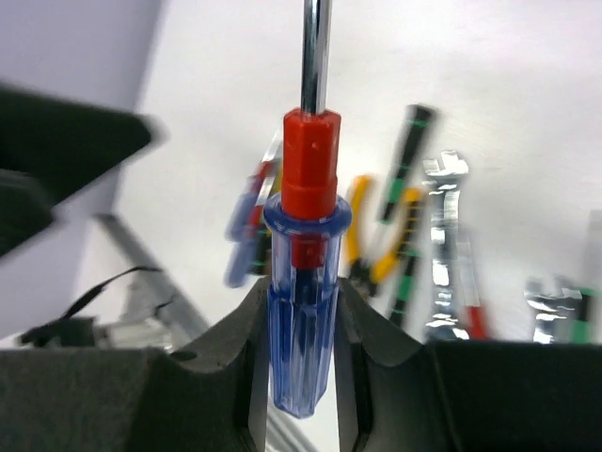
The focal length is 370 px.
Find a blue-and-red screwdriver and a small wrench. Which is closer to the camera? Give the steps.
Blue-and-red screwdriver: pixel (308, 218), depth ≈ 10.3 cm
Small wrench: pixel (444, 327), depth ≈ 28.2 cm
Compare the depths: 10.3 < 28.2
Closer to the camera: blue-and-red screwdriver
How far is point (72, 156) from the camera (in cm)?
17.7
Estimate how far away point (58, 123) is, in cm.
17.1
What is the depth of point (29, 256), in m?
0.659
